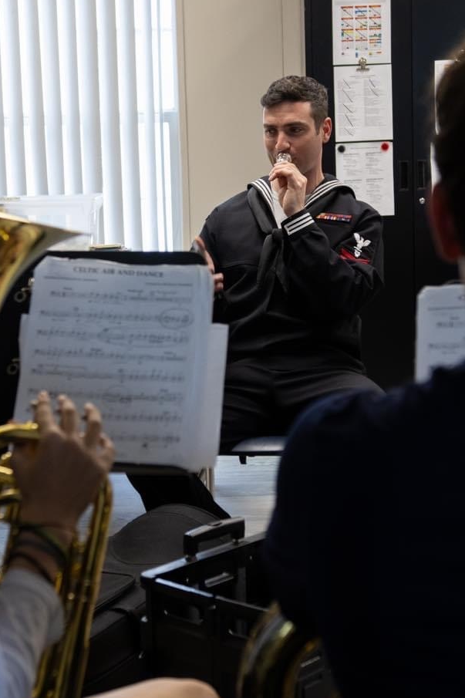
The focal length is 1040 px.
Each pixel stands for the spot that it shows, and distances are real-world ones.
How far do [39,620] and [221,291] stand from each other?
222 cm

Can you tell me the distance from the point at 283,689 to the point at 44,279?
0.72 meters

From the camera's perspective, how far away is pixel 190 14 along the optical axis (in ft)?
15.9

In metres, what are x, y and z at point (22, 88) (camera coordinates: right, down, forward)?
(-1.00, -1.25, 4.96)

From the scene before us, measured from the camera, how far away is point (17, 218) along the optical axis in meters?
1.28

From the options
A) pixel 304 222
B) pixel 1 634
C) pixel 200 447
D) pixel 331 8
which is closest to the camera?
pixel 1 634

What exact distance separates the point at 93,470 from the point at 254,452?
1.72 metres

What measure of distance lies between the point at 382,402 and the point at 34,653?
41 centimetres

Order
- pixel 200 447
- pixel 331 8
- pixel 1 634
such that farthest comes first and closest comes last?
1. pixel 331 8
2. pixel 200 447
3. pixel 1 634

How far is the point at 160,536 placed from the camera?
2.31 meters

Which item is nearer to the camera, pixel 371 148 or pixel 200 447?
pixel 200 447

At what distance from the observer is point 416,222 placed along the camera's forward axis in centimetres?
459

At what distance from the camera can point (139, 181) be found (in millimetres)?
5018

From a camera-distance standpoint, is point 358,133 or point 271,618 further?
point 358,133

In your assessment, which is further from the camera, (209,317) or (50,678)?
(209,317)

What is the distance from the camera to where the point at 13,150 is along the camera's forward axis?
499 cm

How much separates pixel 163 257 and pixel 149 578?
581 mm

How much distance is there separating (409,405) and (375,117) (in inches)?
155

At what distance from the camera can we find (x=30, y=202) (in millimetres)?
3888

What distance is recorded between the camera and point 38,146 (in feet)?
16.3

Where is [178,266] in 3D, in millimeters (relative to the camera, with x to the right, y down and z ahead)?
(-77, -117, 1479)

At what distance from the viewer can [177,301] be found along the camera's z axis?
146 cm

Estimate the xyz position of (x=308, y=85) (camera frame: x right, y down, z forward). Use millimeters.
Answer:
(248, -854, 3385)
